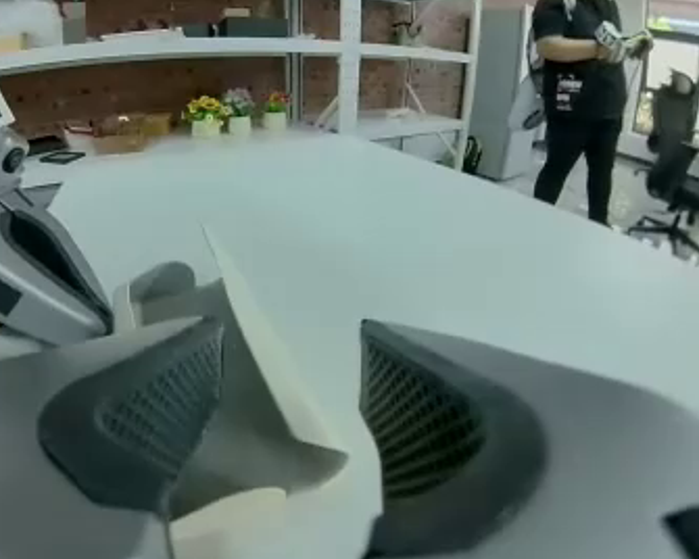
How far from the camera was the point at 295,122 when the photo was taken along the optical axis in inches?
62.14

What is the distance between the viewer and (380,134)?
1.496 metres

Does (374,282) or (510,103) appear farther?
(510,103)

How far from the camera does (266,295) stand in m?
0.250

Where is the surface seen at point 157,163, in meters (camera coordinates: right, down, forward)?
(-0.338, -0.188, 0.462)

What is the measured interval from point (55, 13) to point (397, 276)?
54.08 inches

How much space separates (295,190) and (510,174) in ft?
9.272

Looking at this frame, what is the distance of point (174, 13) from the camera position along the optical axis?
1051 millimetres

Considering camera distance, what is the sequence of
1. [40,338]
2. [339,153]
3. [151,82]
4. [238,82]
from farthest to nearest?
[238,82], [151,82], [339,153], [40,338]

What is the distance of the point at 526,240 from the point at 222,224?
334 millimetres

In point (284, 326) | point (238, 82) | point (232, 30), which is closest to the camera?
point (284, 326)

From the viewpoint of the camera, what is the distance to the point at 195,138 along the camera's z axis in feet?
3.835

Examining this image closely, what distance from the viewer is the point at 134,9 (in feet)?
3.048

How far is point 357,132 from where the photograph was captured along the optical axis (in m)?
1.445

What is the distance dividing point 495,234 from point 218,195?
0.343 m

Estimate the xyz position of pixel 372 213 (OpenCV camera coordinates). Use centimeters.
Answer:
(2.8, -7.6, 37.3)

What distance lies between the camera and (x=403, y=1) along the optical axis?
1.717m

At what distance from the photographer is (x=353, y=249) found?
310 millimetres

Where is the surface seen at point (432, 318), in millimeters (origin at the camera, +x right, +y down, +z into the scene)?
(61, 29, 243)

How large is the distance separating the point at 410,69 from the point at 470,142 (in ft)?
2.933

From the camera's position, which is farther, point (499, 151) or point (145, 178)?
point (499, 151)

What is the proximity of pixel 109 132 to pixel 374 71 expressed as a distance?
1842mm
